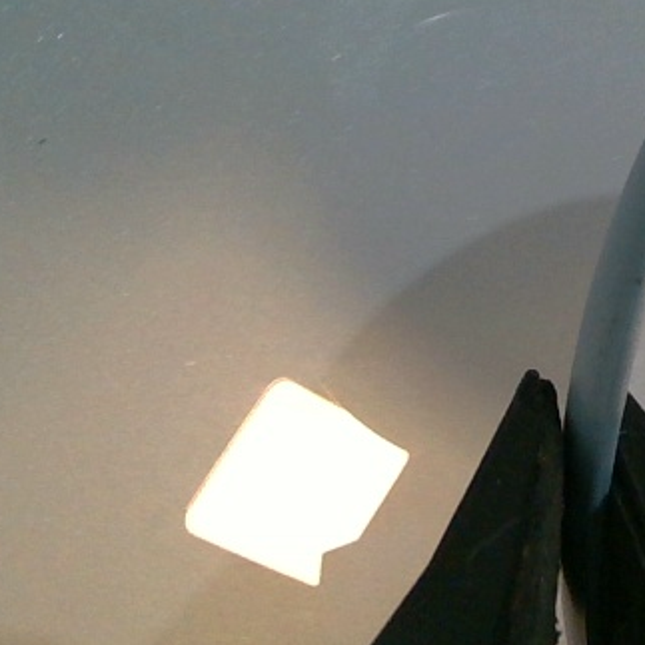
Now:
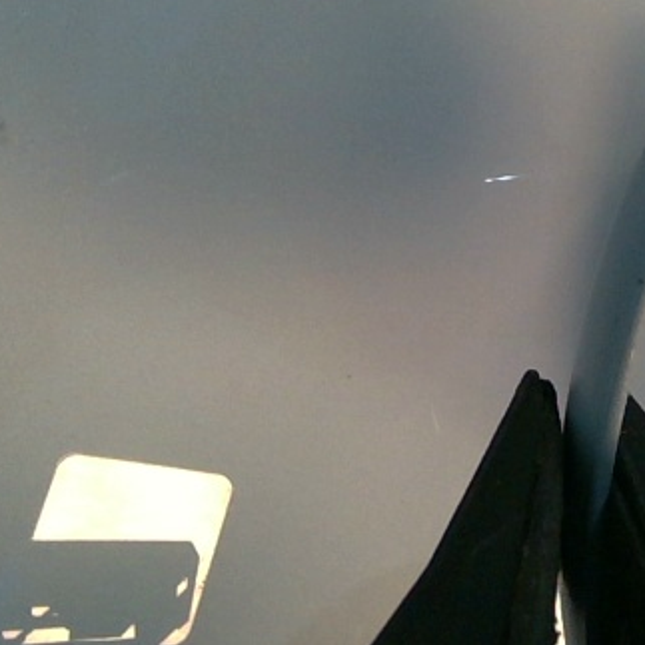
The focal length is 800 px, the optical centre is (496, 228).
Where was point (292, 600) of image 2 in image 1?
out of view
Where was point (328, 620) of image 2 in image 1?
out of view
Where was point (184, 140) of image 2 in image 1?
out of view
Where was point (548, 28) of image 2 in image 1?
out of view
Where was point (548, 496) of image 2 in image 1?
on the gripper
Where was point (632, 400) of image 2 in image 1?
on the gripper
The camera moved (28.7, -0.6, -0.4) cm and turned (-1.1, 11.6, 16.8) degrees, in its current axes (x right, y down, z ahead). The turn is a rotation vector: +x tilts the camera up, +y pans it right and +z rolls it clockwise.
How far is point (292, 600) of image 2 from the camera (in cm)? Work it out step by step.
Same point in image 1: out of view, so can't triangulate
Depth ≈ 36.0 cm
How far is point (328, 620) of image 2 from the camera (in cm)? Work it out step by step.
Same point in image 1: out of view, so can't triangulate
Depth ≈ 36.9 cm
